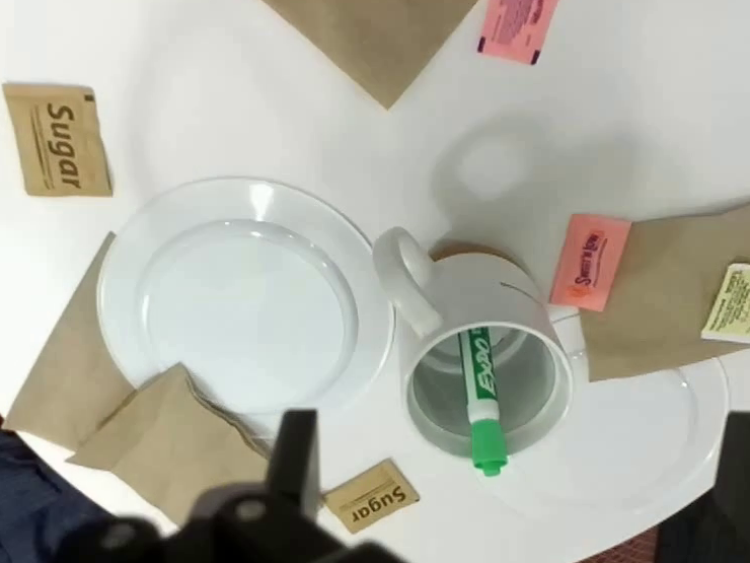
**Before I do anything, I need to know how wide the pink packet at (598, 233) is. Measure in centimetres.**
3.7 centimetres

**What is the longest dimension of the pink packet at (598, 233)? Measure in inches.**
2.3 inches

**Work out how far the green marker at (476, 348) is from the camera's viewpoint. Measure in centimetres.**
41.4 centimetres

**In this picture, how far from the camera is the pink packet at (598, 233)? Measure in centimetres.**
45.5 centimetres

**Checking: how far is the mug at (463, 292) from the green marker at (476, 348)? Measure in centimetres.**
4.2 centimetres

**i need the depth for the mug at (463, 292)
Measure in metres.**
0.386 metres

